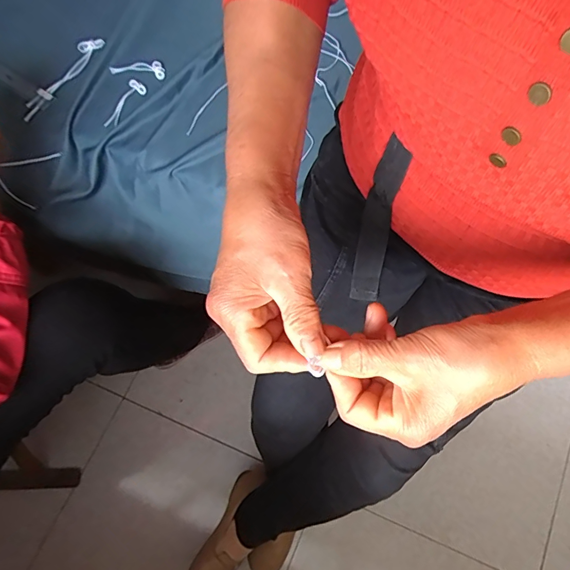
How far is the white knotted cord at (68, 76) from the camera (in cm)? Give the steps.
Opposite edges: (97, 38), (24, 121)
Physical size: about 15.8 cm
Size in the image = sqrt((97 - 24)^2 + (121 - 38)^2) = 111 px
Focal length: about 410 px
Distance = focal length * physical size / size in the image = 410 * 15.8 / 111 = 58.4 cm
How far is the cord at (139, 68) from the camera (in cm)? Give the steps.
Opposite edges: (109, 67), (165, 74)
Physical size: about 8.6 cm
Size in the image = sqrt((165 - 109)^2 + (74 - 67)^2) = 56 px
Distance = focal length * physical size / size in the image = 410 * 8.6 / 56 = 63.0 cm
